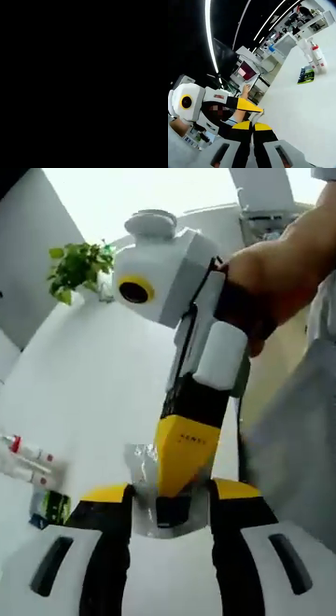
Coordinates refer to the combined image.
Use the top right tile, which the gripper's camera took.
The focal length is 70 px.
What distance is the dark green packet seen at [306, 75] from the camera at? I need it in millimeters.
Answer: Roughly 342mm.
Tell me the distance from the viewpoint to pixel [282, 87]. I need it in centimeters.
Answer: Looks like 49.4cm.
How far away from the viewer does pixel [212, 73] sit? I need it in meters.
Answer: 3.878m from the camera.
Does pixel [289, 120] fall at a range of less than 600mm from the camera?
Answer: Yes.
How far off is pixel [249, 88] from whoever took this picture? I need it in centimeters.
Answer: I'd estimate 75.7cm.
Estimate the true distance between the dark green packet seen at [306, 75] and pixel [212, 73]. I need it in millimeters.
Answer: 4431mm
